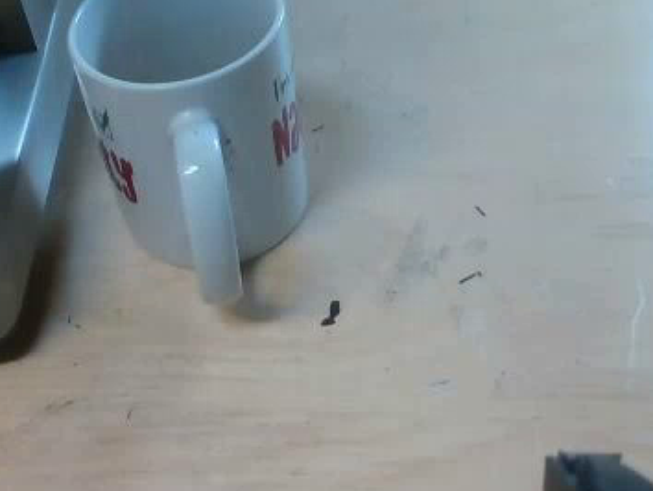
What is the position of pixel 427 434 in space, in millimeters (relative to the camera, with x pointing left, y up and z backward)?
(-35, -66, -393)

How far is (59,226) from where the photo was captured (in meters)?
0.48

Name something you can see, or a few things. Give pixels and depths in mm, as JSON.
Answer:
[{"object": "white mug", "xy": [194, 131], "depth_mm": 389}]

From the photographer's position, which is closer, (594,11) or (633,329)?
(633,329)

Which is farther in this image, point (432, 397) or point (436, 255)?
point (436, 255)

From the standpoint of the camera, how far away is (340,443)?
0.39 meters

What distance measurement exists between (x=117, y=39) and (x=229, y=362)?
13.4cm

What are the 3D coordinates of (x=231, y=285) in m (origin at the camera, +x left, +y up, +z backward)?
(0.034, -0.014, -0.403)

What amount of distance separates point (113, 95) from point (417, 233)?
138 millimetres

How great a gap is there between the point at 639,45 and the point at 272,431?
0.26m

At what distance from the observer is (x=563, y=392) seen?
40.1cm

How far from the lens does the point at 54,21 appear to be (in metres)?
0.50

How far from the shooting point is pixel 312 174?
49.1 centimetres

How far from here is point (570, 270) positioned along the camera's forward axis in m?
0.44

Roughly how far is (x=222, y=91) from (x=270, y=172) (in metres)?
0.05

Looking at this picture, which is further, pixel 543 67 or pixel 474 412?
pixel 543 67

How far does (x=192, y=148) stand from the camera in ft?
1.25

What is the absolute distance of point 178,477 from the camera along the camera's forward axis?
15.29 inches
